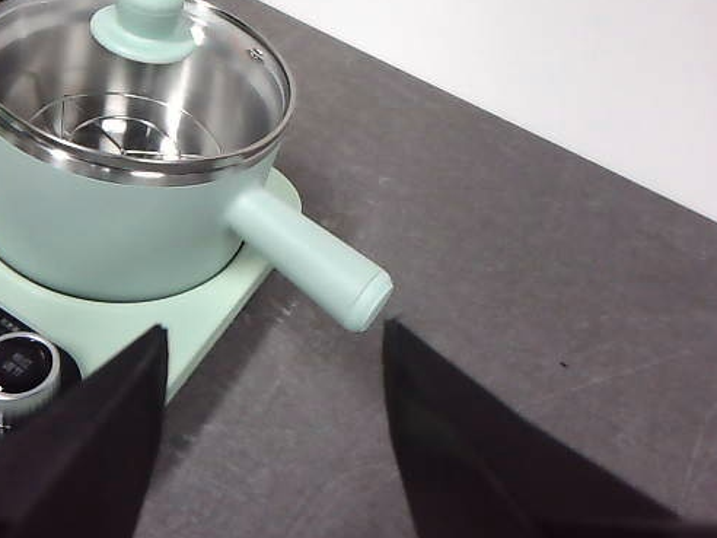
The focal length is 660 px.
Input: Compute the lateral displacement of the small steamer at [89, 219] from the center of the fingertips. Tell me briefly.
Output: Looks like 8.1 centimeters to the left.
Input: If the hand keeps moving straight where it points, how far until the fingertips are level with the small steamer at [89, 219]? Tell me briefly.
Output: Around 15.8 centimeters forward.
